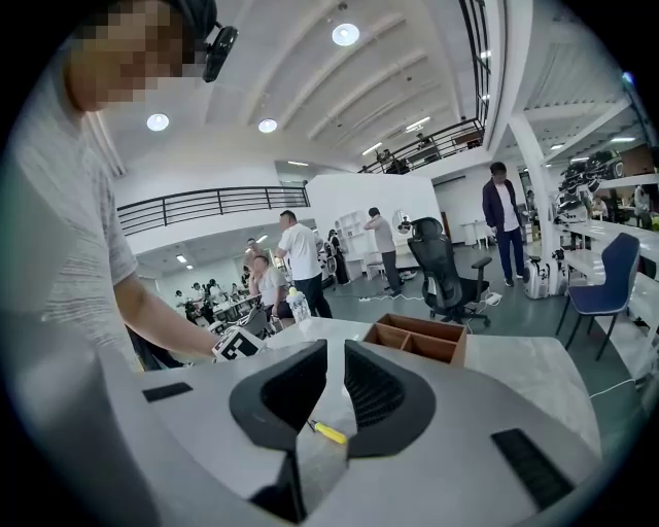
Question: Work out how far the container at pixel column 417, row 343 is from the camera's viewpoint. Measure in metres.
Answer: 0.26 m

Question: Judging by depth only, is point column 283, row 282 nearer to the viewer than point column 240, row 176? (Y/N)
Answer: Y

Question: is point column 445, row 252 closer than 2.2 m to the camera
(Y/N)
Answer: Y

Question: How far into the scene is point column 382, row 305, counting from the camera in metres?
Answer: 2.45 m

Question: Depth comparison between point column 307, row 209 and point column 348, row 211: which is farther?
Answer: point column 307, row 209

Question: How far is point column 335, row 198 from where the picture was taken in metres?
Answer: 4.60 m

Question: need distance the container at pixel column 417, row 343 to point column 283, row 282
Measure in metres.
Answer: 2.02 m

